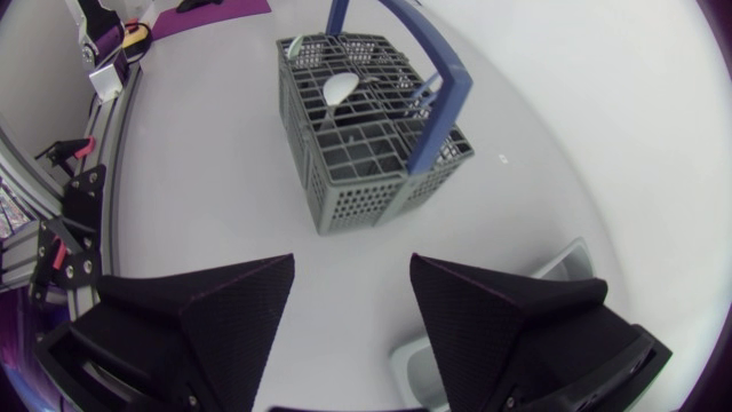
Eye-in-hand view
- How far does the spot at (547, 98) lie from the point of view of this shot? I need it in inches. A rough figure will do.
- approx. 20 in
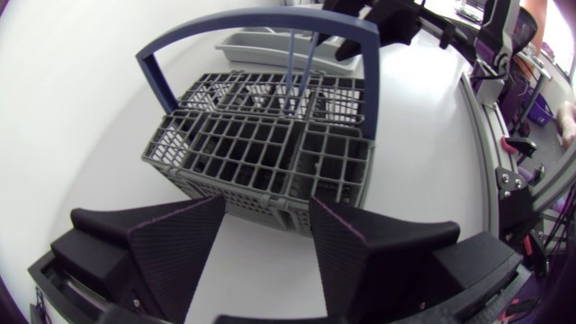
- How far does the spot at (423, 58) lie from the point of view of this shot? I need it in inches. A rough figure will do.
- approx. 16 in
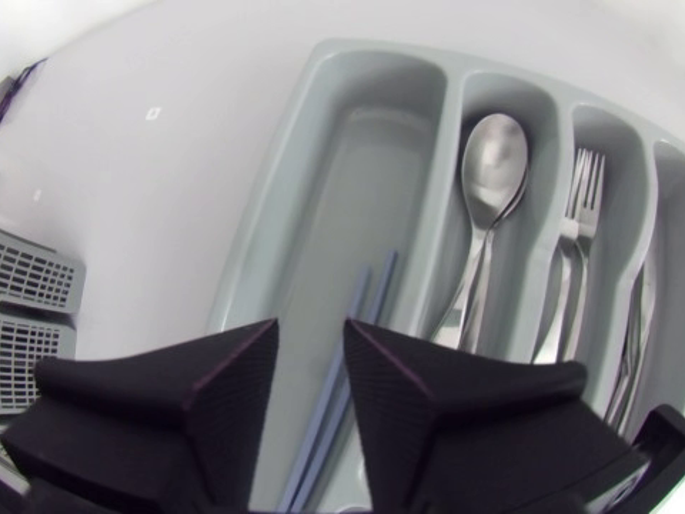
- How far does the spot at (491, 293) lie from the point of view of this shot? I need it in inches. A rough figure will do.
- approx. 7 in
